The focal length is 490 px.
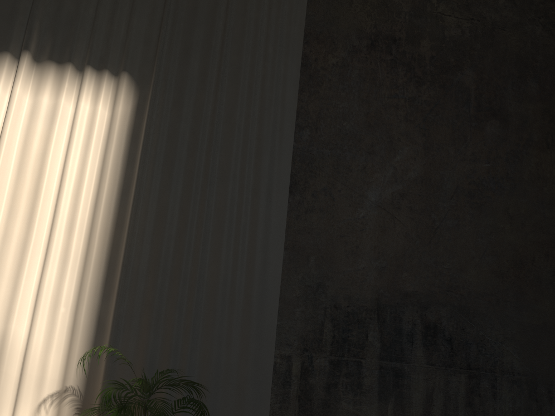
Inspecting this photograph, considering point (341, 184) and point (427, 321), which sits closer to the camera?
point (427, 321)

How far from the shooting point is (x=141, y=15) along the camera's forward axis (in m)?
5.91

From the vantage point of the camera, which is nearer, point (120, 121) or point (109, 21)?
point (120, 121)

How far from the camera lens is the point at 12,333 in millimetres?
4482

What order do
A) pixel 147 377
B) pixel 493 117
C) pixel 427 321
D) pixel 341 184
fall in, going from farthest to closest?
1. pixel 493 117
2. pixel 341 184
3. pixel 427 321
4. pixel 147 377

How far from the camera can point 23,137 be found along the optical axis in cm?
524

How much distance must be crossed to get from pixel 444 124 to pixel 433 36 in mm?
1242

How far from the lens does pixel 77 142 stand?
17.3ft

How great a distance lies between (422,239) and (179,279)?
280cm

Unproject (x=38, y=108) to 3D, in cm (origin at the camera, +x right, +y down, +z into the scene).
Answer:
(-250, -102, 533)

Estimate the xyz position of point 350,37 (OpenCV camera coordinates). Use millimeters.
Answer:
(907, -2108, 6460)

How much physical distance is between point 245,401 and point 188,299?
1.16 metres

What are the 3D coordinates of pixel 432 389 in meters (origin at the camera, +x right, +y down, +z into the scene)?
(1.67, 1.95, 5.06)

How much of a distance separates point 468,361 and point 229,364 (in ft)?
8.67

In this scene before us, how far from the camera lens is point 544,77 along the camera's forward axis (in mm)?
6718

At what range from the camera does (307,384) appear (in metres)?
4.89

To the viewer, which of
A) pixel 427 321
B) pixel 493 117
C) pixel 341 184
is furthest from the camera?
pixel 493 117

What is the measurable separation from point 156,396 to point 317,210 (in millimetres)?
2632

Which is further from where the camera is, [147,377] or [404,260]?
[404,260]

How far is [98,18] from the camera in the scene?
5.78 m

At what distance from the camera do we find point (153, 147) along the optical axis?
5396 millimetres

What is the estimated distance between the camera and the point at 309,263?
17.6 ft

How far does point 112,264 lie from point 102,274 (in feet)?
0.45
